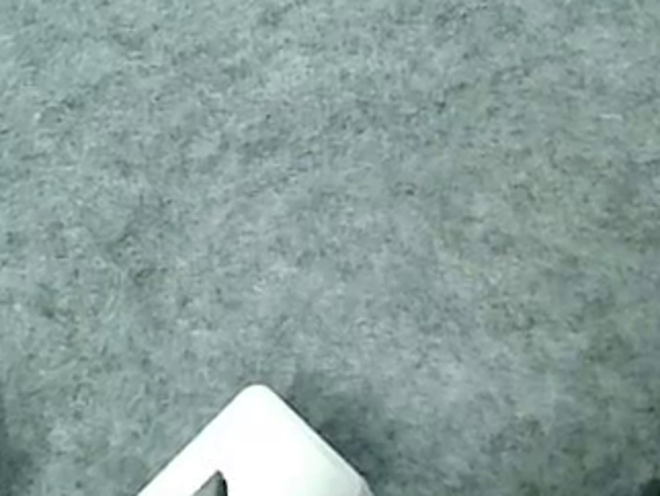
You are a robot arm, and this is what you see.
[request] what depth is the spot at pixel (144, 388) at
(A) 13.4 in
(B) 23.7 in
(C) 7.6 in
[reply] (C)
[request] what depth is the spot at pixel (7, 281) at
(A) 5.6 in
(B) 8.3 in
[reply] (B)
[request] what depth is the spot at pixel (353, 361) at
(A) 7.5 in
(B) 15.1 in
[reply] (A)
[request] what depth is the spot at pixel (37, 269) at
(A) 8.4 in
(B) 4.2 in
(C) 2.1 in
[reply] (A)
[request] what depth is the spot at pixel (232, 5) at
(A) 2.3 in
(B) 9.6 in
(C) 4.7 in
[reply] (B)
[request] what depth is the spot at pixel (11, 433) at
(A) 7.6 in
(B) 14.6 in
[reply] (A)
